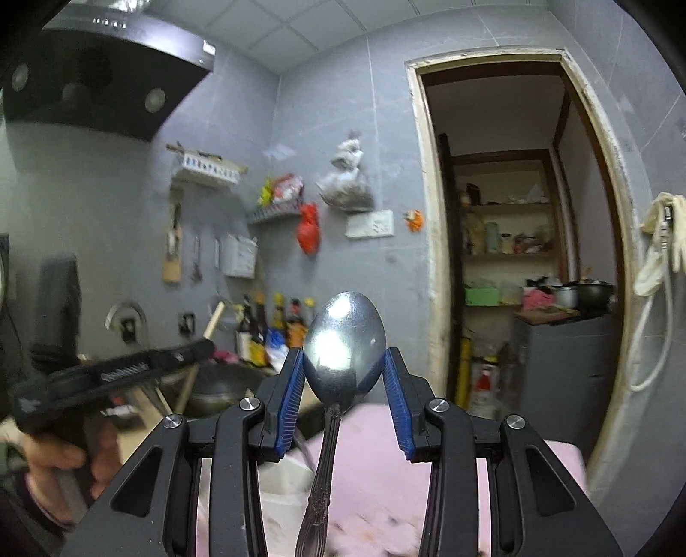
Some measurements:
### From this vantage point, how far off is the point at (370, 81)?
A. 116 in
B. 210 in
C. 35 in
D. 64 in
C

### Could you estimate how far the point at (498, 197) is from the camera?
A. 38 in
B. 12 in
C. 70 in
D. 21 in
C

### In terms of depth, which comes first from the camera: the metal spoon at (345, 343) or the point at (252, 358)?
A. the metal spoon at (345, 343)
B. the point at (252, 358)
A

### Depth estimate for the point at (506, 118), please.
A. 53 in
B. 218 in
C. 108 in
D. 439 in
A

### Need depth of the point at (344, 453) from the camera.
A. 32 in
B. 7 in
C. 15 in
C

### What's the camera's distance to the point at (336, 212)?
A. 39 in
B. 19 in
A

### Check whether the distance from the camera to the point at (526, 241) is below 90 in.
A. Yes
B. No
A

### How much distance lies between the metal spoon at (345, 343) and the point at (498, 197), point to point?
A. 40 in
B. 87 in
B

